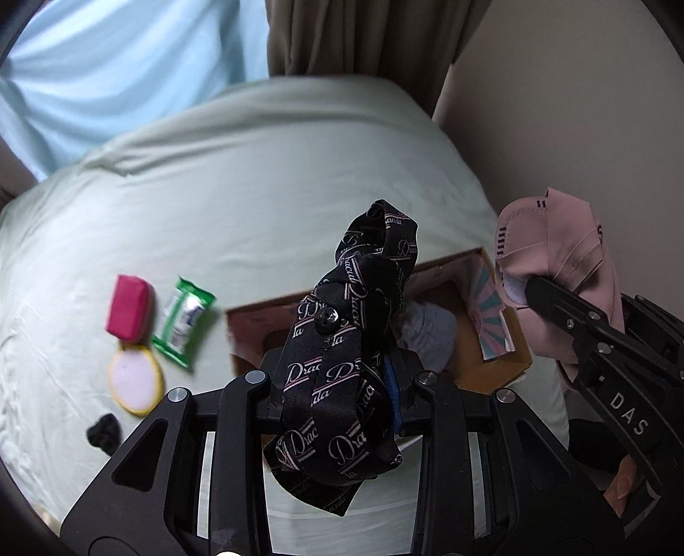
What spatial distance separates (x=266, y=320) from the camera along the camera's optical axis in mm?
267

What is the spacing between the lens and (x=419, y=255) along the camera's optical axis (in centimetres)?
40.5

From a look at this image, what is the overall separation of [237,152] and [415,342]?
46.2 cm

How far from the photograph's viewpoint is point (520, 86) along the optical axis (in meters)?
0.38

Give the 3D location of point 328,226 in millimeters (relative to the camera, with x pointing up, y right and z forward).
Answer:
(65, -17, 414)

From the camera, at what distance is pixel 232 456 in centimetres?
4.9

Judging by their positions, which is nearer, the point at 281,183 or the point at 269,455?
the point at 269,455

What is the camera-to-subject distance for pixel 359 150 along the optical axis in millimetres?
479

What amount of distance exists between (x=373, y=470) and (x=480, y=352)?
30.7cm

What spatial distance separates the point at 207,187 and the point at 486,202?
0.52 metres

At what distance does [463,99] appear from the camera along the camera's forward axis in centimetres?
56.0

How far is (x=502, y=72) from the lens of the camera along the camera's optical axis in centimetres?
40.2

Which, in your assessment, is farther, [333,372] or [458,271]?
[458,271]

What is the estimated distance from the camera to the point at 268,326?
0.28 metres

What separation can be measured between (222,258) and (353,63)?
570 millimetres

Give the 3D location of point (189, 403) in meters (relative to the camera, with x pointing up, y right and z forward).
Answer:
(-0.044, -0.049, 0.067)

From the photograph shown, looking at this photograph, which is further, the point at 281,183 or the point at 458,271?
the point at 281,183

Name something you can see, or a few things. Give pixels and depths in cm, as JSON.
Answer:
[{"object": "pale green bed sheet", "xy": [240, 205], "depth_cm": 41.7}, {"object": "magenta rectangular pouch", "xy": [128, 308], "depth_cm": 28.0}, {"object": "green foil wipes packet", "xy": [184, 321], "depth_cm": 29.3}]
